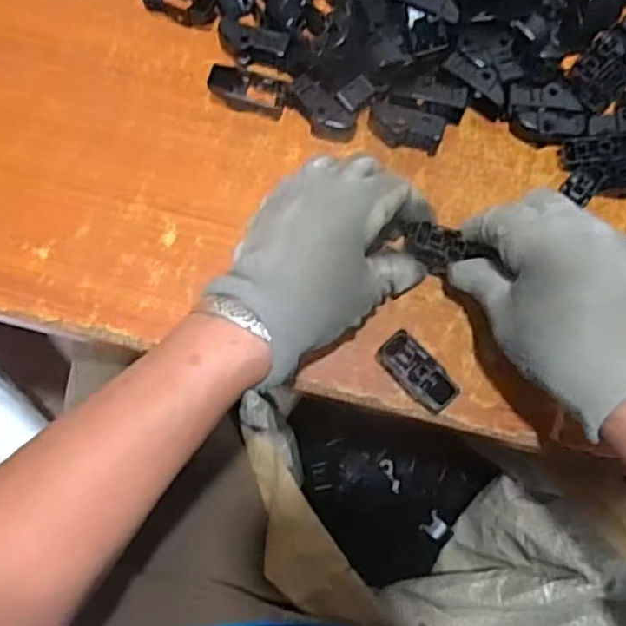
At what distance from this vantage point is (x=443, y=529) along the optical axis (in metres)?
0.550

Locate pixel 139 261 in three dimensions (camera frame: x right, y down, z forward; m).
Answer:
(-0.108, -0.032, 0.402)

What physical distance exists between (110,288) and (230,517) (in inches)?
7.72

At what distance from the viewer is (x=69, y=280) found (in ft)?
1.308

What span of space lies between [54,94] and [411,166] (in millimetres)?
243

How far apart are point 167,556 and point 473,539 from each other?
252mm

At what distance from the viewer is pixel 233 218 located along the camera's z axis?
1.352 feet

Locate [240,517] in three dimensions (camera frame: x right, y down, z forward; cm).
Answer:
(-5.5, 15.3, 49.1)

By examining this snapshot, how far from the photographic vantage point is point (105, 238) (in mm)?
405

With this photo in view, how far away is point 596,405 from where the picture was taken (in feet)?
0.982

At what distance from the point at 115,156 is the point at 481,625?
43.5 cm

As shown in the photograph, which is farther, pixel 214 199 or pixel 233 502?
pixel 233 502

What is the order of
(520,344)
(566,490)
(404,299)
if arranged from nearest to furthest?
(520,344)
(404,299)
(566,490)

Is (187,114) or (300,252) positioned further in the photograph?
(187,114)

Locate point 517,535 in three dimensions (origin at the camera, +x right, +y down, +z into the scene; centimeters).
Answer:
(15.2, 16.5, 48.9)

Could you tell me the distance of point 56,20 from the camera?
446 mm

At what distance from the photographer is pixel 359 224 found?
34.2 centimetres

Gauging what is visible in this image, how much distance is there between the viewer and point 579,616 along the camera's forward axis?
468 millimetres

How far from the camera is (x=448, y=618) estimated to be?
0.523 meters

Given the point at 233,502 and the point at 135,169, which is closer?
the point at 135,169

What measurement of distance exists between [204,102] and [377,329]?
0.192m

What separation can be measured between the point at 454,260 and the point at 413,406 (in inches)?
3.51

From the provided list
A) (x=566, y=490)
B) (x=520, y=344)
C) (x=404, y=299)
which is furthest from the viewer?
(x=566, y=490)
